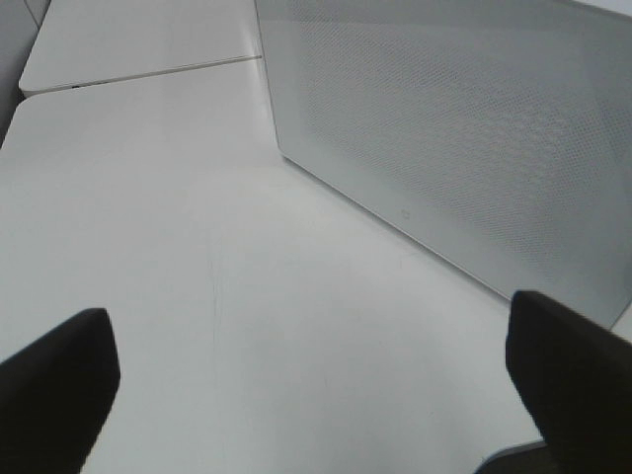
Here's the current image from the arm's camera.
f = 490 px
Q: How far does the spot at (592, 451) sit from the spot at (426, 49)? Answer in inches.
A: Roughly 10.3 inches.
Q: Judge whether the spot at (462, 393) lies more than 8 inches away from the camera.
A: yep
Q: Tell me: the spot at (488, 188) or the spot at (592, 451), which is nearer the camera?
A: Looks like the spot at (592, 451).
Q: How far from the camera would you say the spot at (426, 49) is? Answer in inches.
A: About 12.1 inches from the camera.
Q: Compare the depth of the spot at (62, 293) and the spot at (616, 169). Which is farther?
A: The spot at (62, 293), it's more distant.
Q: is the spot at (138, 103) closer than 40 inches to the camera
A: yep
